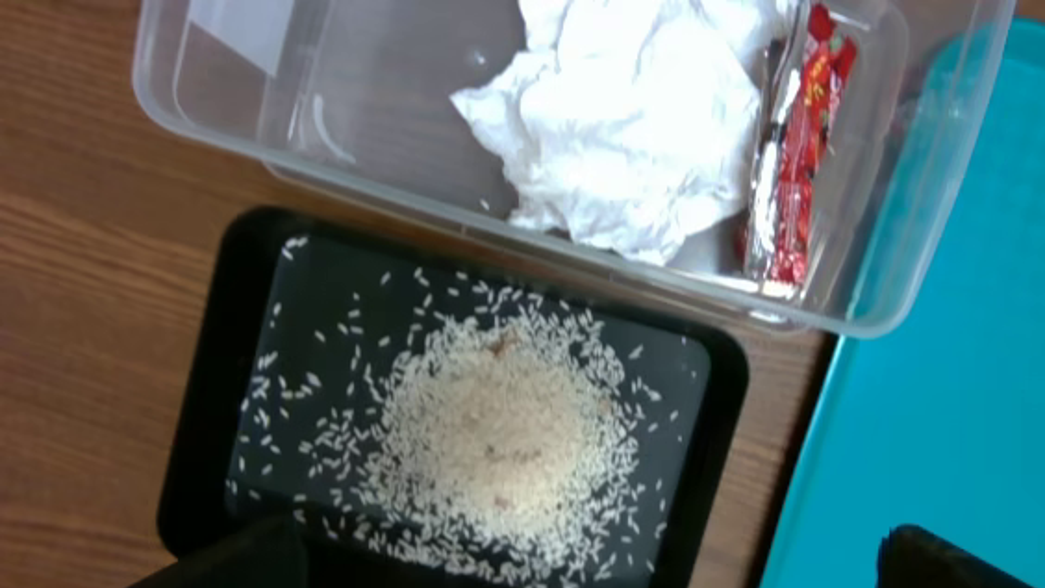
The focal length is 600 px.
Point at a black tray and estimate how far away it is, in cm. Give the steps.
Position in the image: (319, 277)
Edges: (191, 373), (706, 513)
Size in the image = √((706 - 191)² + (513 - 373)²) = 534 px
True size ≈ 28.3 cm
Distance from the camera = focal length · true size / size in the image = 600 · 28.3 / 534 = 31.8 cm
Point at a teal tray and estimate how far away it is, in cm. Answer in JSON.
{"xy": [997, 434], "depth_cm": 34.8}
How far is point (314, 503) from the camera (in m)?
0.339
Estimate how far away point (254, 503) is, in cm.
33.8
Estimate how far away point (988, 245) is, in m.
0.342
